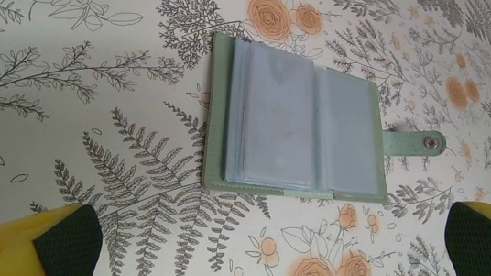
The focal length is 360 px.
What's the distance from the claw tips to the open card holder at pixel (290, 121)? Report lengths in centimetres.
Approximately 15.4 centimeters.
